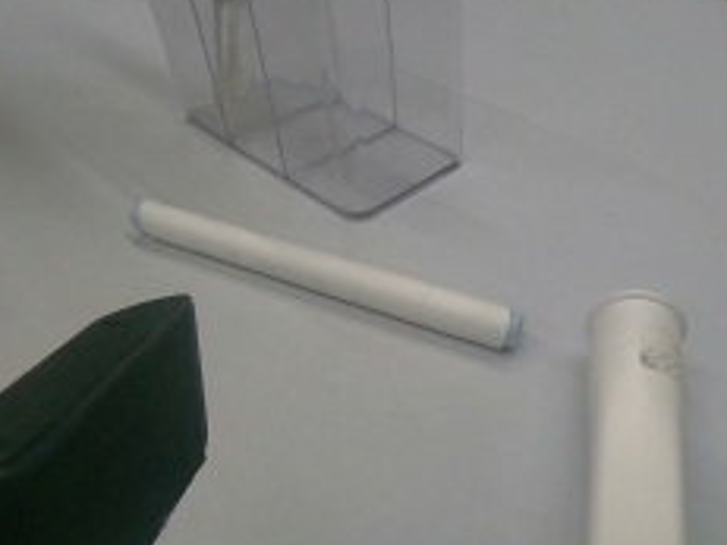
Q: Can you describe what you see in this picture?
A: A slim white stick with pale blue-grey ends lies on a light grey surface between a clear container and a white tube-like object, with a dark angular shape at the lower left.
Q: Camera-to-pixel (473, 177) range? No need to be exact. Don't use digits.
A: two hundred sixty-nine millimetres
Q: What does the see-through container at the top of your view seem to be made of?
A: Clear plastic
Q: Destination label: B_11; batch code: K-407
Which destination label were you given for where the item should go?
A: The destination label is B_11.
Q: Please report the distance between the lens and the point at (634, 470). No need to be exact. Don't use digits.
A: one hundred forty millimetres
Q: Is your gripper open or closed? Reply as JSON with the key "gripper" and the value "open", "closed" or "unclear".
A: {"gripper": "unclear"}
